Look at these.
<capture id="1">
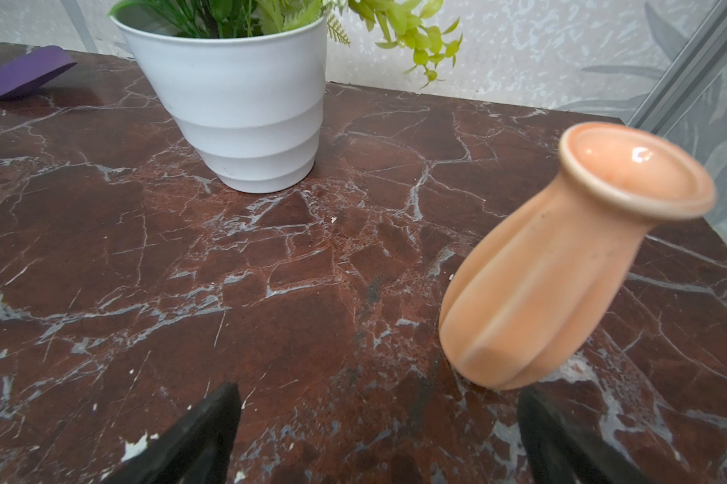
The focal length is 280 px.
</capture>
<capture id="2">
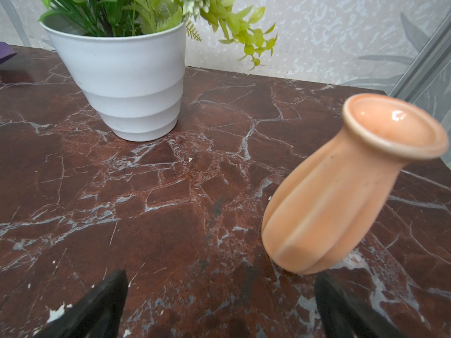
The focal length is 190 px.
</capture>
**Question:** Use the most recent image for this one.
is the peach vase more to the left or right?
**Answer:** right

